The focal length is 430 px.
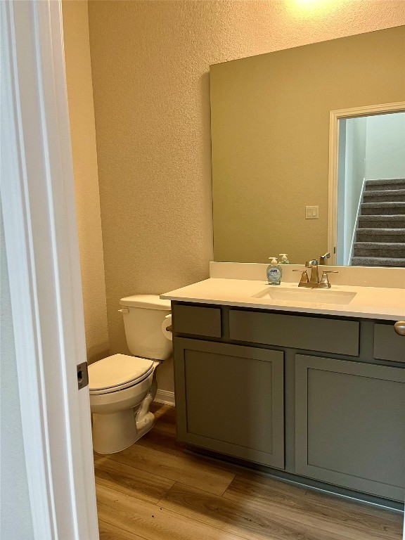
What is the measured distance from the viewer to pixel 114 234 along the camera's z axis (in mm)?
2875

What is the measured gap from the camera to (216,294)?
2057mm

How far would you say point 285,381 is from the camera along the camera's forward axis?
1835 mm

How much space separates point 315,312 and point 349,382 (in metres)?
0.31

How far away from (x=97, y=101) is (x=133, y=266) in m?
1.11

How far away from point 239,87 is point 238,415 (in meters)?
1.68

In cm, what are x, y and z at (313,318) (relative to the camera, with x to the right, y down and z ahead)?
(45, 20, 174)

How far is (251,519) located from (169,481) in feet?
1.45

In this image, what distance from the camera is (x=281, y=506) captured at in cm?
181

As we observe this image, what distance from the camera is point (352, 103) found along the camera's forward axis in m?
2.02

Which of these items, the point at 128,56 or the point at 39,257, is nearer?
the point at 39,257

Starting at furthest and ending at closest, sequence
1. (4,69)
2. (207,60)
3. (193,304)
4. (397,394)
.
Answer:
(207,60)
(193,304)
(397,394)
(4,69)

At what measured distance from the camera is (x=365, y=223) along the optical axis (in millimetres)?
2072

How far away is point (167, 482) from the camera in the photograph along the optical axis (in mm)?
2004

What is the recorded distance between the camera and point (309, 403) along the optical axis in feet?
5.89

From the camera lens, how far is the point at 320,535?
1646mm

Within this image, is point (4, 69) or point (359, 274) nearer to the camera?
point (4, 69)

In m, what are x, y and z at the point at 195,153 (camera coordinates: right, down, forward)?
(-0.04, -0.68, 2.49)

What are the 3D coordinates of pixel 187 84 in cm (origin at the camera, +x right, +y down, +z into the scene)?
(-9, -107, 245)

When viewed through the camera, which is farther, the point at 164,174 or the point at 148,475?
the point at 164,174

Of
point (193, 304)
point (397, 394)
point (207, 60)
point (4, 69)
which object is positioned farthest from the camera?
point (207, 60)

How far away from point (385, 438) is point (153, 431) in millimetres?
1327

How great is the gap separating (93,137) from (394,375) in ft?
7.49
